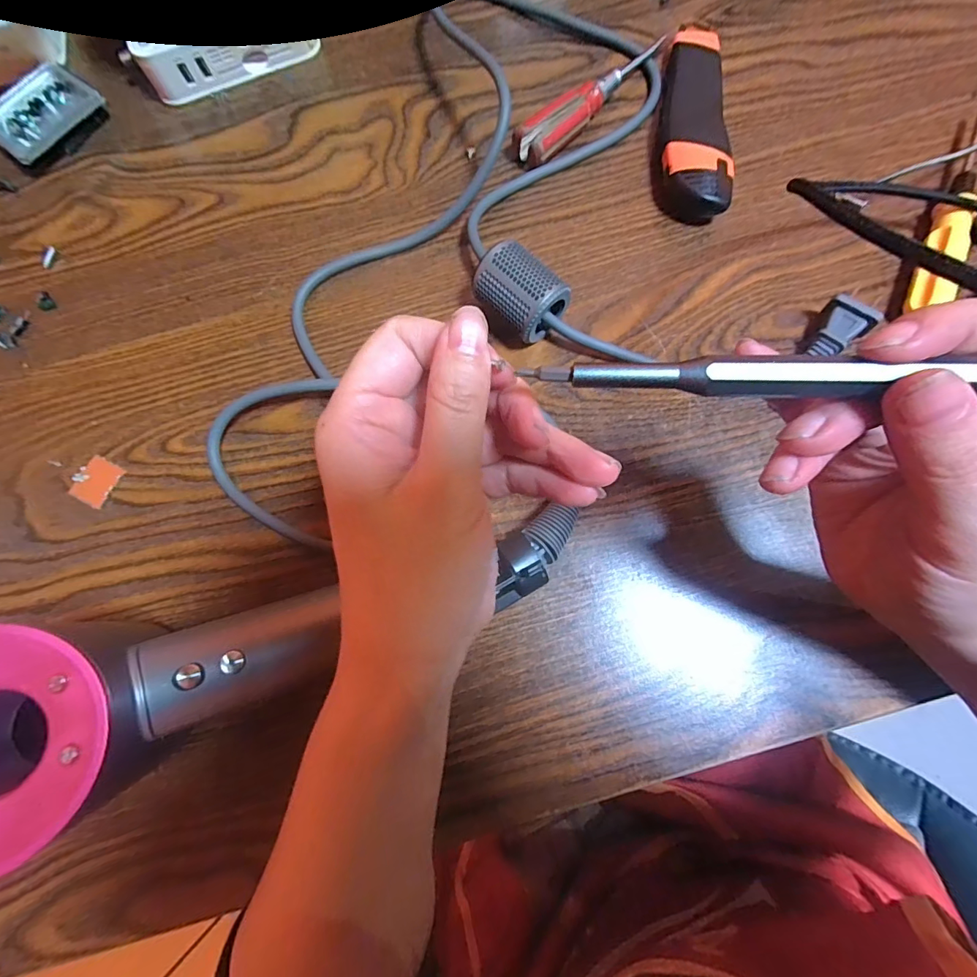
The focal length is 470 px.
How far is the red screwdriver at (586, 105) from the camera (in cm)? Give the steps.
Edge pixels: (518, 162), (666, 35)
True size parallel to the image plane ≈ 12.8 cm
Apparent size = √((666 − 518)² + (162 − 35)²) = 195 px
Distance = focal length × true size / apparent size = 470 × 12.8 / 195 = 30.9 cm
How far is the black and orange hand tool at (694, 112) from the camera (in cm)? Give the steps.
Edge pixels: (686, 25), (697, 225)
True size parallel to the image plane ≈ 12.9 cm
Apparent size = √((697 − 686)² + (225 − 25)²) = 200 px
Distance = focal length × true size / apparent size = 470 × 12.9 / 200 = 30.3 cm
